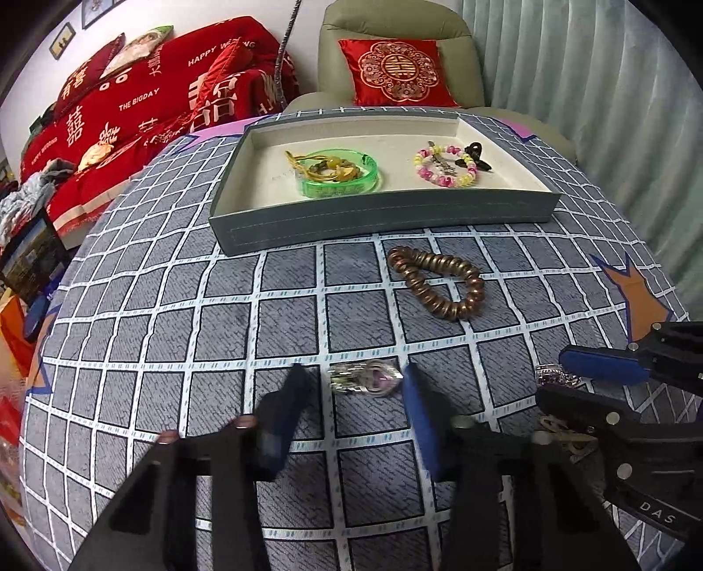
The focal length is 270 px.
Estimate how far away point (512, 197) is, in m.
0.178
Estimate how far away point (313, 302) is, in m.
0.154
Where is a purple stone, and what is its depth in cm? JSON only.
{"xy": [367, 380], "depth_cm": 12.6}
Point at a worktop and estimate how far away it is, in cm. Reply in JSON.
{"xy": [175, 334], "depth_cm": 14.1}
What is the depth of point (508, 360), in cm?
13.1
